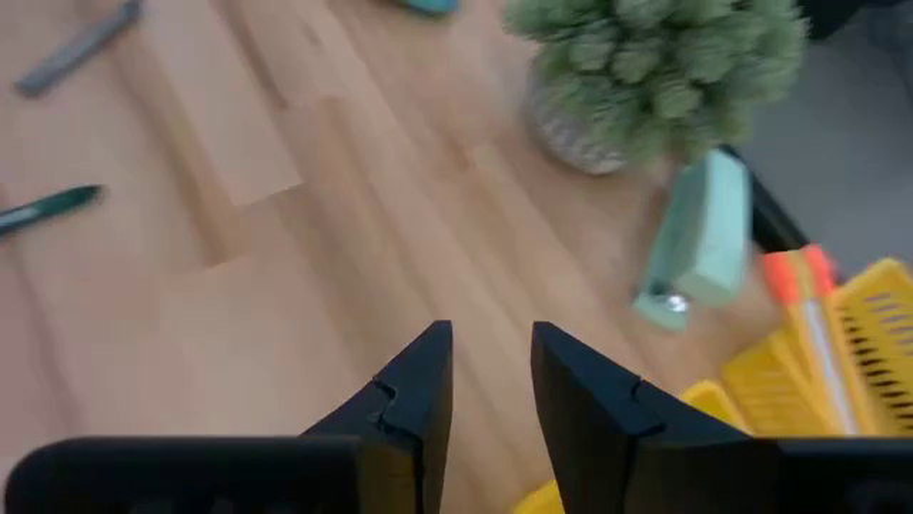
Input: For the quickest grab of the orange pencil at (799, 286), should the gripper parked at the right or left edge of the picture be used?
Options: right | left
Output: right
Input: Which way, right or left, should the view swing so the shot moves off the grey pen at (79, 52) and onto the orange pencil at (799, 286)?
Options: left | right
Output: right
